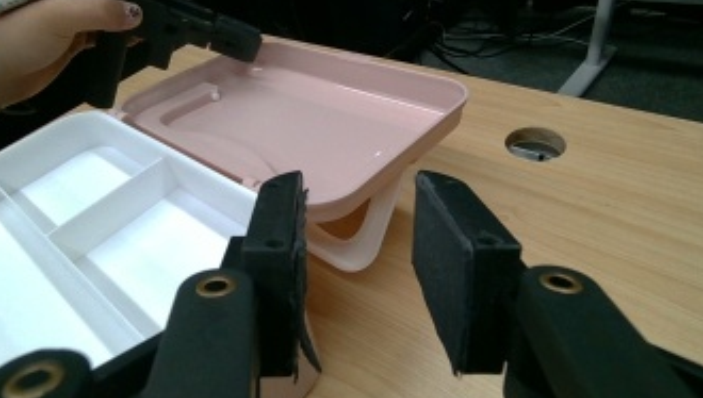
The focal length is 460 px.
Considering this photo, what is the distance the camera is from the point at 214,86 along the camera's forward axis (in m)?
0.387

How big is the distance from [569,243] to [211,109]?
0.941ft

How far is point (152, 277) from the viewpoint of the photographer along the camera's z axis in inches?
8.92

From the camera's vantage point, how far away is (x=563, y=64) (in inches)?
66.98

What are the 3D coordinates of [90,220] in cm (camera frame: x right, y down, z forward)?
(-13.8, 1.1, 23.6)

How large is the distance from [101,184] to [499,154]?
0.319 m

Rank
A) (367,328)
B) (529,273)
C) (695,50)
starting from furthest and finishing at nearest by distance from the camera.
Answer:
(695,50), (367,328), (529,273)

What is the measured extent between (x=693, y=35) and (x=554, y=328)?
2126mm

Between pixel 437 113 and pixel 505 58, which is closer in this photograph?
pixel 437 113

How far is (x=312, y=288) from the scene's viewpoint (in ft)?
1.105

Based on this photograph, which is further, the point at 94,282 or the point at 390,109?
the point at 390,109

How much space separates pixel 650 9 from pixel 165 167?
2147 millimetres

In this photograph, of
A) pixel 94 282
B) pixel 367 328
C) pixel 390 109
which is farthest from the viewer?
pixel 390 109

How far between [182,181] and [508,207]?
244 millimetres

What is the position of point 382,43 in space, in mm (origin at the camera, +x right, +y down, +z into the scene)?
(114, -583, 1718)

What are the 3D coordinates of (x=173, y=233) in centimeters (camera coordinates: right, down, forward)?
(-9.7, 1.8, 24.6)

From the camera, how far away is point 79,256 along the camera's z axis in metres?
0.238

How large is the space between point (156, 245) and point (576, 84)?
1603 millimetres

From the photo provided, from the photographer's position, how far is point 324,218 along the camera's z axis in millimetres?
232

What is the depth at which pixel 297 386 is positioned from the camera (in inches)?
10.51

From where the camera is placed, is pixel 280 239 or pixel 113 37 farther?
pixel 113 37

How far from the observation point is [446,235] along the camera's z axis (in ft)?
0.273

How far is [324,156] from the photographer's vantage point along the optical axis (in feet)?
0.981
